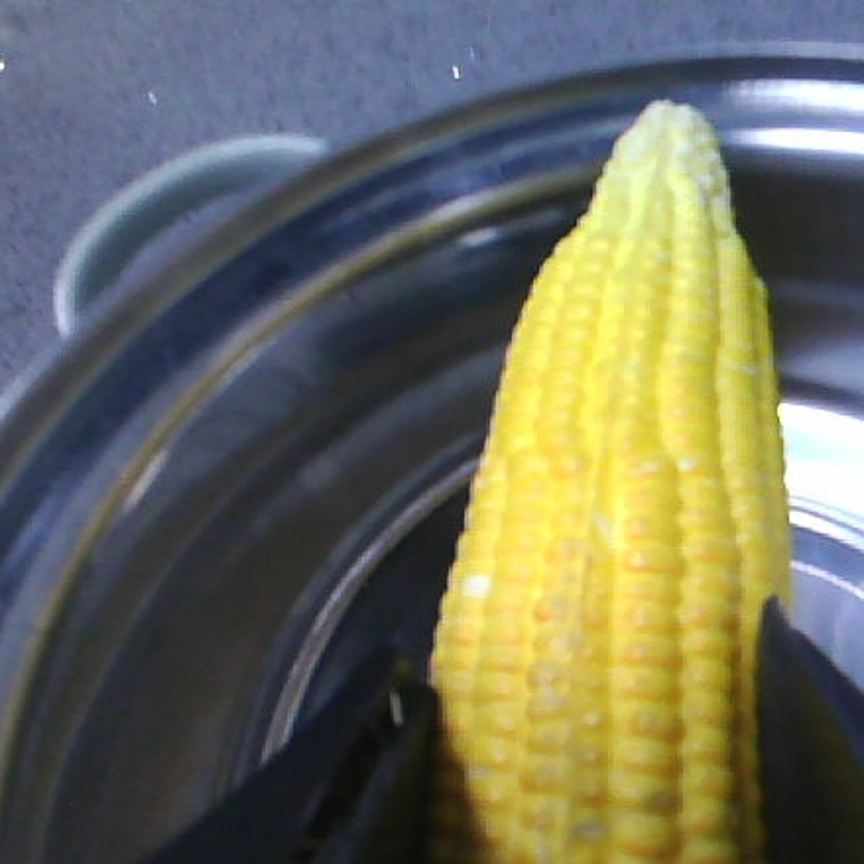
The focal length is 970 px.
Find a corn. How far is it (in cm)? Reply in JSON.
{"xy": [622, 559], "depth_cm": 10.0}
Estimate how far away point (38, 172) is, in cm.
39.0
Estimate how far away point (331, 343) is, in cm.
18.7
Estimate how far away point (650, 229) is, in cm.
12.7
